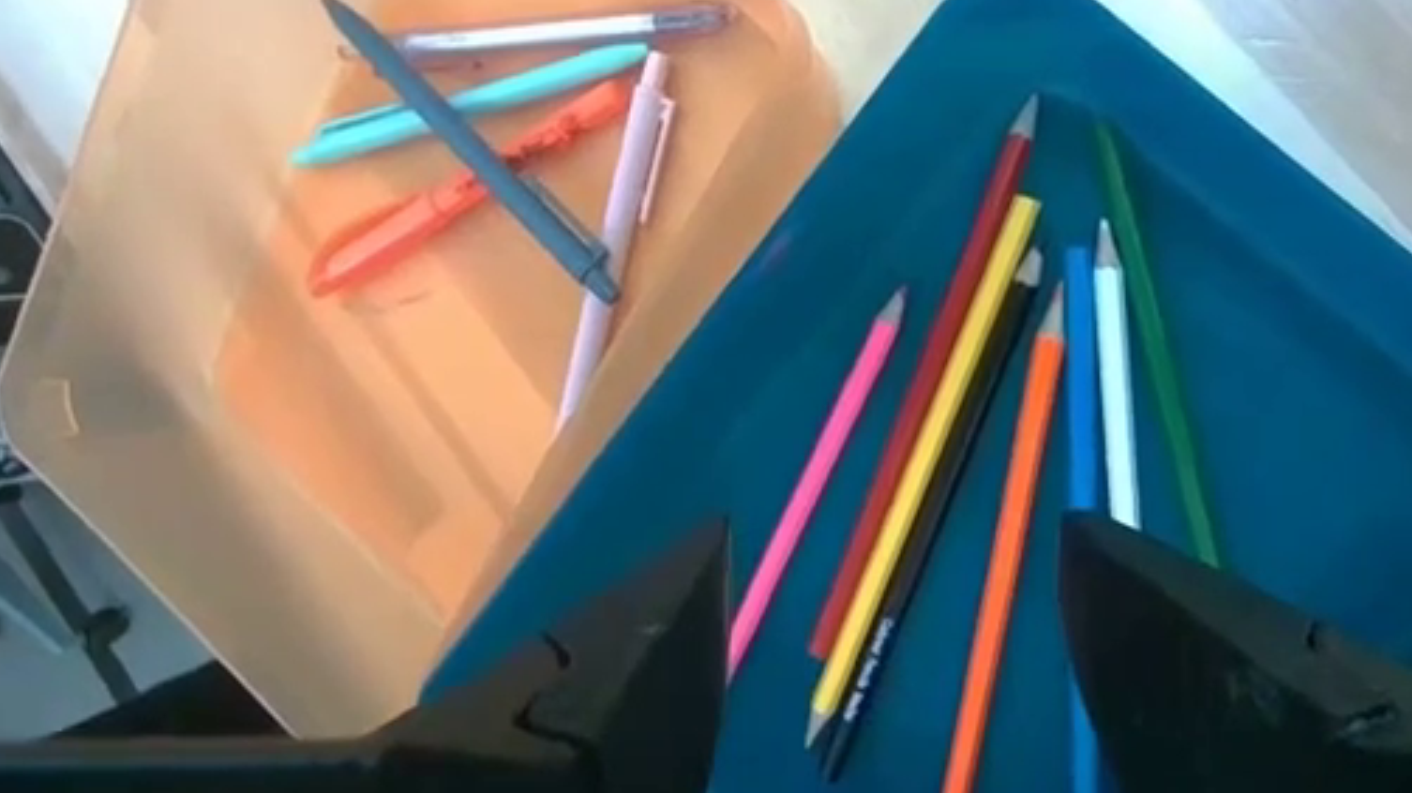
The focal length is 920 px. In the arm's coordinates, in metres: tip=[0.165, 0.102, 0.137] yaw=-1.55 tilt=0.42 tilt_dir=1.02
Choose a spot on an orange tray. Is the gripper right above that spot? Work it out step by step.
Orange tray: at (293, 442)
Where the gripper would land: (1034, 388)
Error right in the picture ≈ -0.275 m
Error up in the picture ≈ -0.036 m
Picture right, in the arm's axes = (cos(yaw), sin(yaw)) = (cos(-1.55), sin(-1.55)) = (0.021, -1.000)
Picture up, in the arm's axes = (-sin(yaw), cos(yaw)) = (1.000, 0.021)
Move = error right · picture right + error up · picture up = -0.275 · (0.021, -1.000) + (-0.036) · (1.000, 0.021) = (-0.042, 0.274) m
Goal = tip + move = (0.165, 0.102) + (-0.042, 0.274) = (0.123, 0.376) m
Length of the move = √((-0.042)² + 0.274²) = 0.277 m
Lined up (within 0.02 m)? 0.277 ≥ 0.02, so no
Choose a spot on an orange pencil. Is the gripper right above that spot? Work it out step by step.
Orange pencil: at (1050, 341)
Where the gripper would land: (1034, 388)
Error right in the picture ≈ 0.003 m
Error up in the picture ≈ 0.013 m
Picture right, in the arm's axes = (cos(yaw), sin(yaw)) = (cos(-1.55), sin(-1.55)) = (0.021, -1.000)
Picture up, in the arm's axes = (-sin(yaw), cos(yaw)) = (1.000, 0.021)
Move = error right · picture right + error up · picture up = 0.003 · (0.021, -1.000) + 0.013 · (1.000, 0.021) = (0.013, -0.003) m
Goal = tip + move = (0.165, 0.102) + (0.013, -0.003) = (0.178, 0.099) m
Length of the move = √(0.013² + (-0.003)²) = 0.013 m
Lined up (within 0.02 m)? 0.013 < 0.02, so yes
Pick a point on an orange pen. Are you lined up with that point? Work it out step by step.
Orange pen: at (364, 251)
Where the gripper would land: (1034, 388)
Error right in the picture ≈ -0.231 m
Error up in the picture ≈ 0.036 m
Picture right, in the arm's axes = (cos(yaw), sin(yaw)) = (cos(-1.55), sin(-1.55)) = (0.021, -1.000)
Picture up, in the arm's axes = (-sin(yaw), cos(yaw)) = (1.000, 0.021)
Move = error right · picture right + error up · picture up = -0.231 · (0.021, -1.000) + 0.036 · (1.000, 0.021) = (0.031, 0.232) m
Goal = tip + move = (0.165, 0.102) + (0.031, 0.232) = (0.196, 0.334) m
Length of the move = √(0.031² + 0.232²) = 0.234 m
Lined up (within 0.02 m)? 0.234 ≥ 0.02, so no
